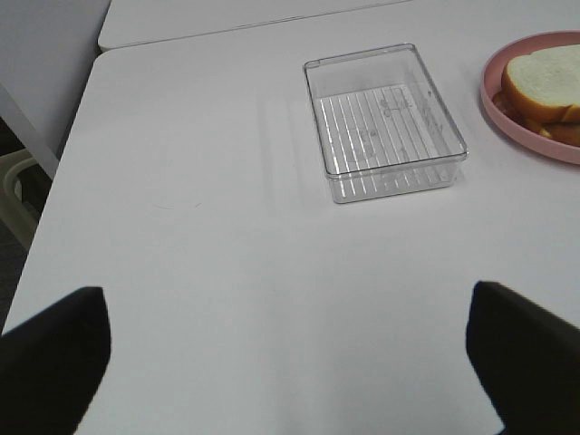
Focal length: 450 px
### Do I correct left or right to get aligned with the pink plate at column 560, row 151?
Right.

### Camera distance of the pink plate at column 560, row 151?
433 mm.

